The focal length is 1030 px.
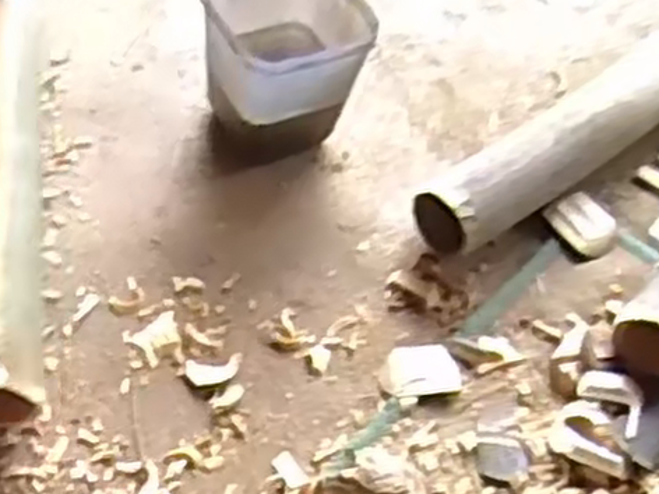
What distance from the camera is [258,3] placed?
0.813 metres

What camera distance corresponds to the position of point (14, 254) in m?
0.689

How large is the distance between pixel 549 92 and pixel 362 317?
0.952 ft

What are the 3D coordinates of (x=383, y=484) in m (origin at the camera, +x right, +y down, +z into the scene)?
(0.033, 0.152, 0.651)

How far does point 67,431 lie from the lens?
27.16 inches

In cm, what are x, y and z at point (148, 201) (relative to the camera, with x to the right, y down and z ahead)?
(-14.4, -3.5, 80.6)

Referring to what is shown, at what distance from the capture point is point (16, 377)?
2.100ft

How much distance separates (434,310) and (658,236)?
19.3cm

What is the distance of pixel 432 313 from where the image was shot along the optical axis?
794mm

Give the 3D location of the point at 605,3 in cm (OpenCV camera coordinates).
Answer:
(24.1, -21.4, 99.4)

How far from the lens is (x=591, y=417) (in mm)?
744

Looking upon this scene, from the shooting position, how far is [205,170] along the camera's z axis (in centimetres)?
83.4

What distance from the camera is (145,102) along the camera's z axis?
86.3 cm

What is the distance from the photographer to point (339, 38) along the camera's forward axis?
32.65 inches
